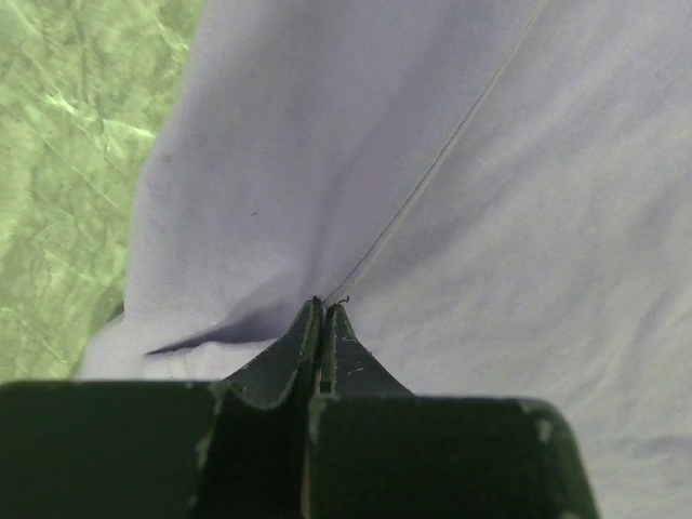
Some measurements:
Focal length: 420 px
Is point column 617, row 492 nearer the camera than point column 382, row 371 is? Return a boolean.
False

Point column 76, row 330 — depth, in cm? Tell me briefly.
Looks like 19.1cm.

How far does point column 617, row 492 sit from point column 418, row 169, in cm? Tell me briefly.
Close to 23.2cm.

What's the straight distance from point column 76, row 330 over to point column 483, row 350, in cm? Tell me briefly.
The distance is about 18.9cm.

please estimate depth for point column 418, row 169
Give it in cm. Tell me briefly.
Estimated at 16.0cm.

